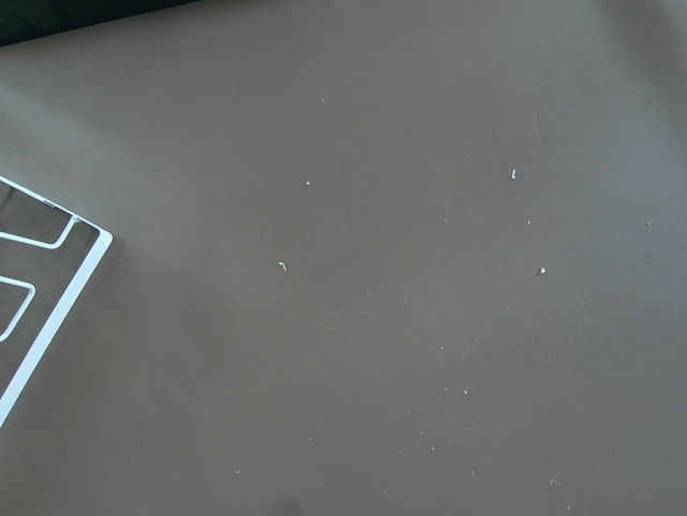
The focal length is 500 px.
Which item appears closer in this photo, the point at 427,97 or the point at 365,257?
the point at 365,257

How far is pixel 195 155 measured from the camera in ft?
1.22

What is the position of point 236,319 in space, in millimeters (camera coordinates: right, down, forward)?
(-74, 40, 344)

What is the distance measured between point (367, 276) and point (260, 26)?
0.717 feet

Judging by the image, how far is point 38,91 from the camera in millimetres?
395

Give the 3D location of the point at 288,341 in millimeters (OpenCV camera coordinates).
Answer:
(-38, 54, 338)

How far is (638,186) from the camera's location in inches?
13.56

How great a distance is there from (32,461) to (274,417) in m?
0.17

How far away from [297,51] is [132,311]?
23.0cm

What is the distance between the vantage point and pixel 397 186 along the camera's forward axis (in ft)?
1.17

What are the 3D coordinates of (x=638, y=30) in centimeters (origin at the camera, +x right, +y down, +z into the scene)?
(21.9, -17.2, 37.0)

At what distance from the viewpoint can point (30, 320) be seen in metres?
0.35

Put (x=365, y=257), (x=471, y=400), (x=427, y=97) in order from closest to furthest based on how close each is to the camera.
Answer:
(x=471, y=400)
(x=365, y=257)
(x=427, y=97)

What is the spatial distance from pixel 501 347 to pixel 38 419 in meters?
0.32

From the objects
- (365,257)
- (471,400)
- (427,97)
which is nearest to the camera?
(471,400)

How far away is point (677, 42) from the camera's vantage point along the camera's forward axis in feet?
1.20

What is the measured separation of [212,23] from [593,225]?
326 millimetres

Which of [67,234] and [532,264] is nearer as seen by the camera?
[532,264]

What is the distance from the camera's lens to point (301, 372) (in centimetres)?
33.3

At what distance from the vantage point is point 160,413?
1.094 ft

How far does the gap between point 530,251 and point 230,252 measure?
20.8 centimetres

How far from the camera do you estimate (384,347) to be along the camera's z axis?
33.2 centimetres

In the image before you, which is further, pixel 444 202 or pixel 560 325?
pixel 444 202
